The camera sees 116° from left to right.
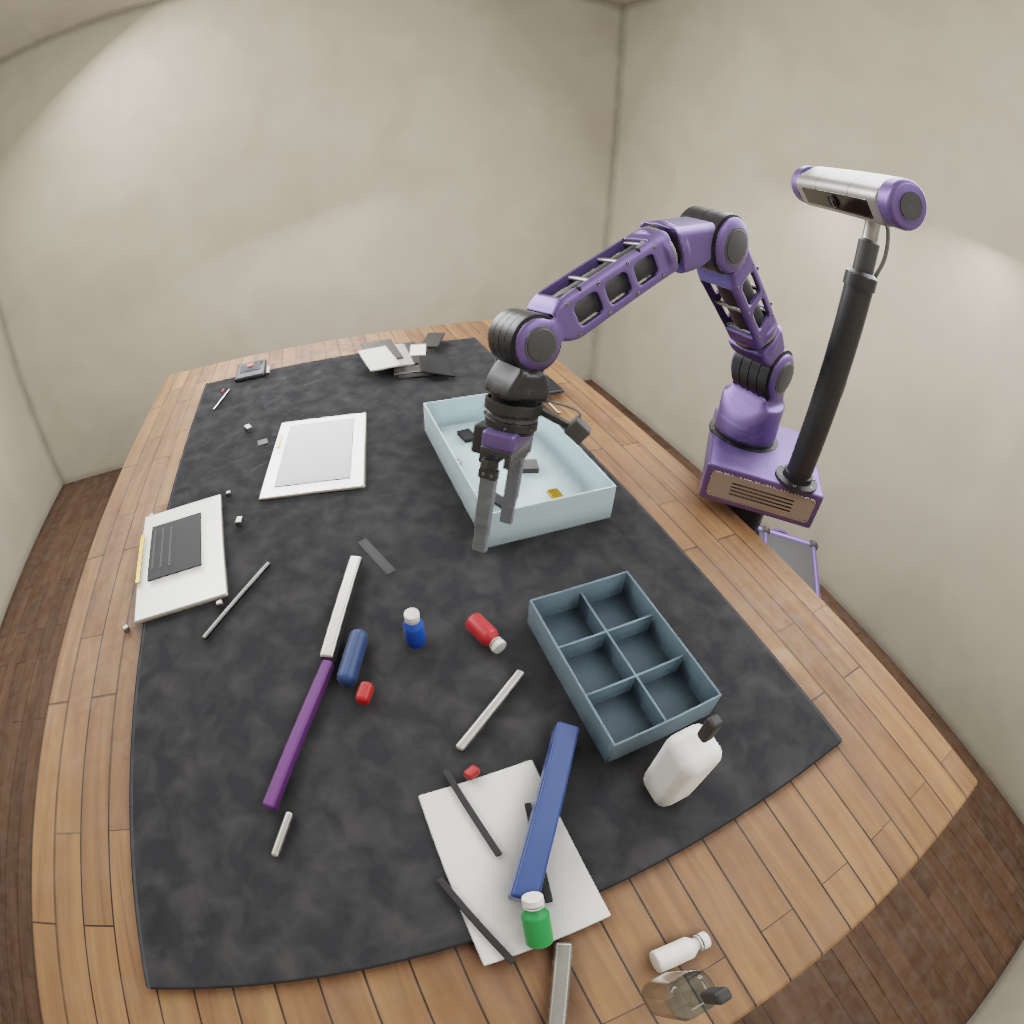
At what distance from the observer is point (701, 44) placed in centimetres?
145.2

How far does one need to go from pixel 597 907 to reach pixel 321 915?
28.7cm

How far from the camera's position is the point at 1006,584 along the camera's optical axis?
1008 mm

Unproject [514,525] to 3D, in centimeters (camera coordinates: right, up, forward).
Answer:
(0.4, -2.2, 83.3)

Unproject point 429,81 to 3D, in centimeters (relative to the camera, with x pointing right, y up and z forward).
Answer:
(-39.1, 204.2, 176.6)

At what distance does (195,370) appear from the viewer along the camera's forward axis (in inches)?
58.79

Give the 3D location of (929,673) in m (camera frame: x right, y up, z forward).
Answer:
(1.492, -0.577, 1.309)

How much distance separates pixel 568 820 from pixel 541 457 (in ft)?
2.401

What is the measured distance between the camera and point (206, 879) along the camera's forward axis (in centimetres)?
38.4

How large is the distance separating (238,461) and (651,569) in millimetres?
899

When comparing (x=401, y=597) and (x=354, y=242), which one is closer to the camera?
(x=401, y=597)

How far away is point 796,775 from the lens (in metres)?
0.516

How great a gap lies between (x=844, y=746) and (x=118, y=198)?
3044mm

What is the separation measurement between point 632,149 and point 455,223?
3.416 ft

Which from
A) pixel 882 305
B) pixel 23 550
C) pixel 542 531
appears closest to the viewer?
pixel 542 531

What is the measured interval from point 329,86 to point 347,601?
2337mm

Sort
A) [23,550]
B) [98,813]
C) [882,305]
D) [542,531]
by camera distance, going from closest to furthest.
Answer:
[98,813]
[542,531]
[882,305]
[23,550]

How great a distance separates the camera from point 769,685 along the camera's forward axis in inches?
24.72

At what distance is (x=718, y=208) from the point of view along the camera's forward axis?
179.9 centimetres

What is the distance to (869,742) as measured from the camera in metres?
0.547

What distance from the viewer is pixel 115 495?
3.042 ft

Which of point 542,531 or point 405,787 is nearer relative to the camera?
point 405,787

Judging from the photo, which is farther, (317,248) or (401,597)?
(317,248)
